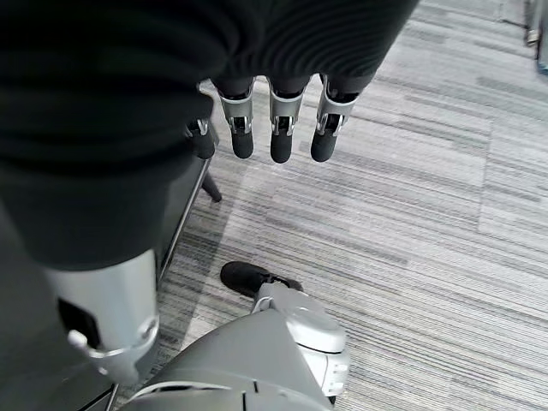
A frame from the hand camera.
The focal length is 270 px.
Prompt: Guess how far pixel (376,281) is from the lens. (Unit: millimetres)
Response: Depth: 570 millimetres.

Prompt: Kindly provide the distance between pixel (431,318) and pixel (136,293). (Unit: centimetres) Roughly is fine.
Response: My estimate is 63 centimetres.

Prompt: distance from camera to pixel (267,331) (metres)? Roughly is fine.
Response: Roughly 0.22 metres from the viewpoint.

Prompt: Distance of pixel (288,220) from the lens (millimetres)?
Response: Pixel (288,220) sits about 620 millimetres away.

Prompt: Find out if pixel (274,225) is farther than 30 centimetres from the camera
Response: Yes

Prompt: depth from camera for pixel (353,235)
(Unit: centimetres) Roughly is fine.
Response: It's roughly 60 centimetres from the lens.

